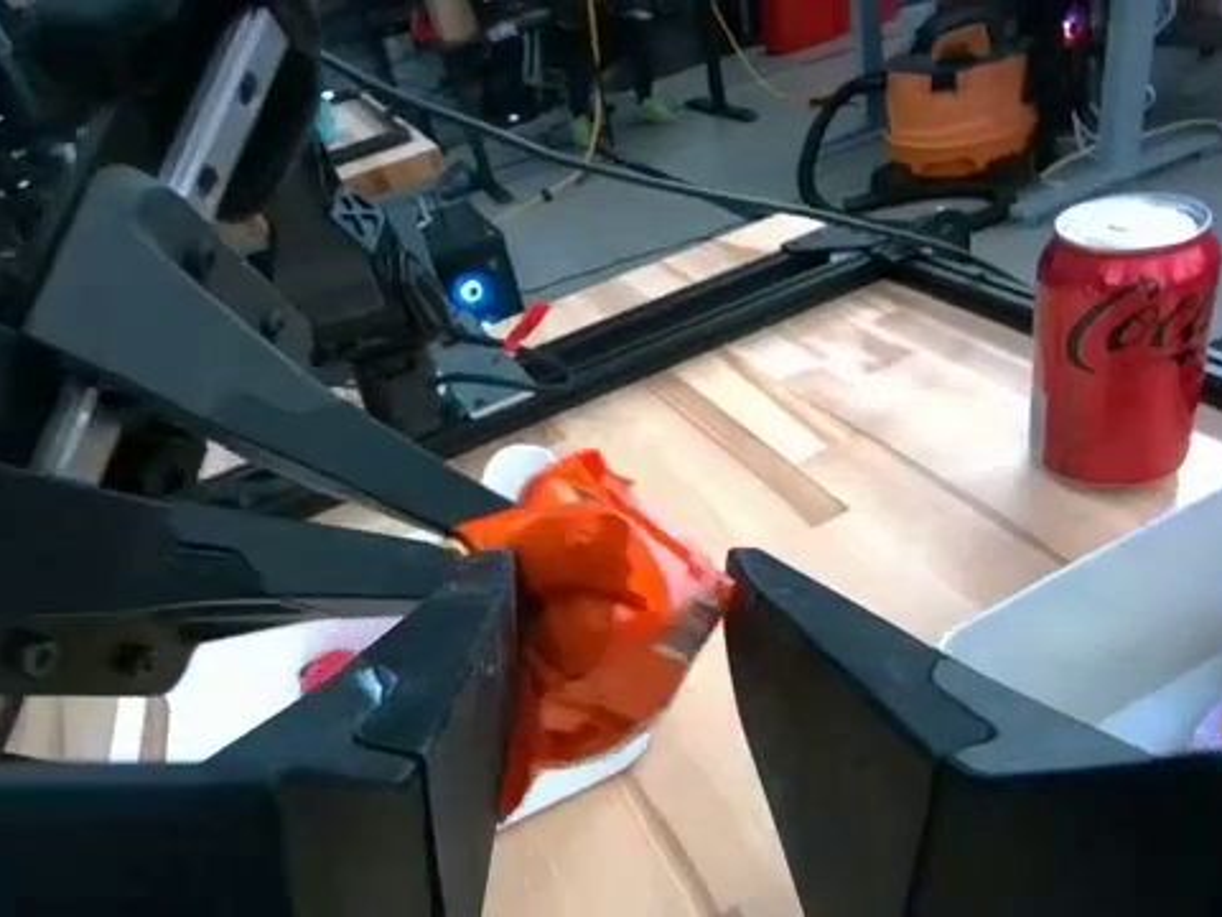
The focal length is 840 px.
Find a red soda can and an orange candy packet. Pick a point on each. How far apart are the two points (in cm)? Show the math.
Red soda can: pixel (1129, 284), depth ~ 32.7 cm
Orange candy packet: pixel (625, 589), depth ~ 10.0 cm
Gap across the image ~ 23.3 cm
Depth gap = 32.7 - 10.0 = 22.7 cm
Distance = sqrt(gap across the image**2 + depth gap**2) = sqrt(23.3**2 + 22.7**2) = 32.5 cm
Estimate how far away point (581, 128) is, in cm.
391.5
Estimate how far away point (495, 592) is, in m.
0.090
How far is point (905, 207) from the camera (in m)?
2.742
